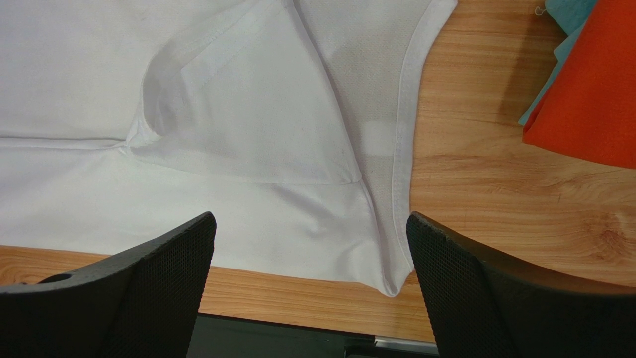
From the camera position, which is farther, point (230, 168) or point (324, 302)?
point (324, 302)

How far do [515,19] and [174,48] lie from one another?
23.3cm

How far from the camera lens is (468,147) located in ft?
0.745

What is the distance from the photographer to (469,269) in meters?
0.090

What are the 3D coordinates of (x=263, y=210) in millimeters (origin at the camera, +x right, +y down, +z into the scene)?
(-42, 26, 263)

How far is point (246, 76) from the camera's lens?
0.768ft

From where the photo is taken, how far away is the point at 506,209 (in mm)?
236

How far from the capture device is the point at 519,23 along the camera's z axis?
201mm

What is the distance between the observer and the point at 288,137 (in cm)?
24.3

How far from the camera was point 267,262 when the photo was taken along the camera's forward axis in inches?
10.91

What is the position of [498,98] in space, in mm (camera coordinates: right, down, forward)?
(125, -54, 215)

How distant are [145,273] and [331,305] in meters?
0.220

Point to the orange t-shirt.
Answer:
(589,97)

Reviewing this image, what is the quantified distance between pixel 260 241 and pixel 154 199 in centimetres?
9.8

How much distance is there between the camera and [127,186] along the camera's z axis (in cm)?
27.4

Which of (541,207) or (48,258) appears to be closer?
(541,207)

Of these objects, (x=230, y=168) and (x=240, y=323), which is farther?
(x=240, y=323)

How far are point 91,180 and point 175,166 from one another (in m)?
0.083
